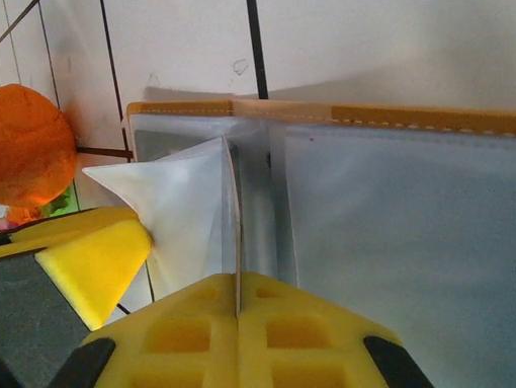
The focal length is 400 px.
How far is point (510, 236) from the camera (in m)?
0.070
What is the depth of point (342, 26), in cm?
8.9
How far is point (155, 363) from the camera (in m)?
0.058
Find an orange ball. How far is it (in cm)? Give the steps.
Location: (17, 155)
Edge pixels: (11, 204), (23, 87)
Size in pixels = √((23 − 11)² + (204 − 87)²) = 118 px
Real size ≈ 6.8 cm
Distance = focal length × real size ÷ size in pixels = 400 × 6.8 ÷ 118 = 23.1 cm
